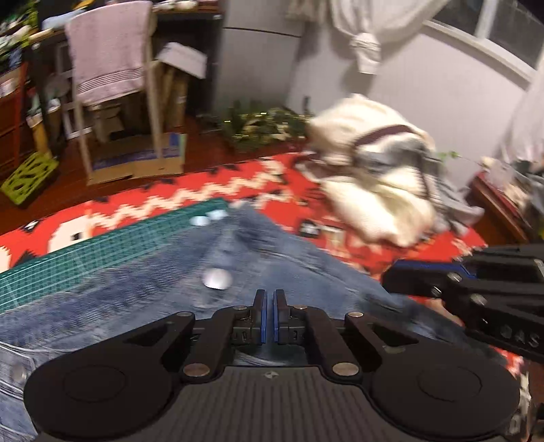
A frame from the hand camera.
Which lies at a shorter distance from the camera: pixel (360, 222) or pixel (255, 49)?
Answer:
Pixel (360, 222).
How far from the camera would you say pixel (322, 104) is in centimetres?
Answer:
Roughly 138.1 cm.
Tell me the distance from the viewpoint to pixel (383, 196). Report lengths in centimetres.
Answer:
Roughly 25.4 cm.
Checking: how far is pixel (285, 206) from my camera right now in centimetres?
Answer:
Roughly 27.6 cm.
Which is farther from the spot the photo was taken from, pixel (306, 415) or pixel (436, 267)?
Answer:
Pixel (436, 267).
Estimate the distance that separates pixel (255, 49) and pixel (360, 222). Report lengths in centimetres.
Answer:
Roughly 135.6 cm.
